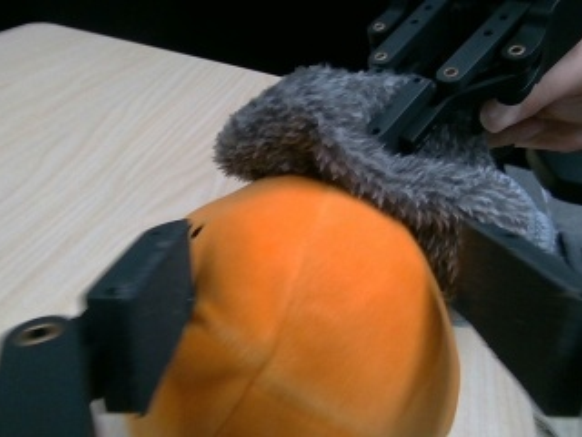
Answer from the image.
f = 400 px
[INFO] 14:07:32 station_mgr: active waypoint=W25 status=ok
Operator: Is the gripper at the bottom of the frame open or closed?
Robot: Open, around the orange object
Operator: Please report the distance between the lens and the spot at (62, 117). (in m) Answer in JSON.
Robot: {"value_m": 0.360}
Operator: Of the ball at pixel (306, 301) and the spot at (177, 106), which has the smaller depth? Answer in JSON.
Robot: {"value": "ball at pixel (306, 301)"}
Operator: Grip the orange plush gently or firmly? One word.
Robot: Gently
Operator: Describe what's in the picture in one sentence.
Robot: A round orange plush sits between black gripper jaws on a light wood table, with a gray-brown furry item behind it and a hand by another black gripper mechanism at the upper right.
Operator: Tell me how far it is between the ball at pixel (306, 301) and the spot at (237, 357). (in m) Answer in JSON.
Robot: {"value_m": 0.019}
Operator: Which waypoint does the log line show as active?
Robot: Waypoint W25
